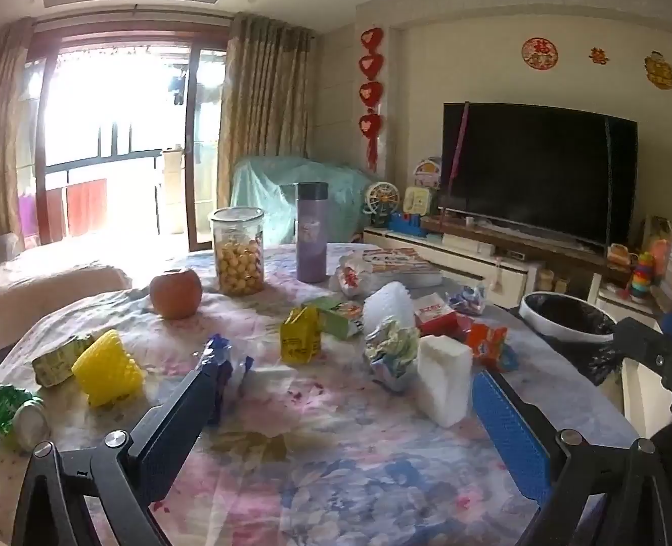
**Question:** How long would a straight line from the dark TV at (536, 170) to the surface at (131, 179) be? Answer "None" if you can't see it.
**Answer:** Approx. 368.4 centimeters

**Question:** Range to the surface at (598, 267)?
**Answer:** Approx. 112.2 centimeters

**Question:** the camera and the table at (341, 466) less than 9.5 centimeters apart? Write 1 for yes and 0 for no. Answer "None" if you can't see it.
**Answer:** 0

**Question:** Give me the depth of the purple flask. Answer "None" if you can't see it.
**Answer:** Approx. 60.9 centimeters

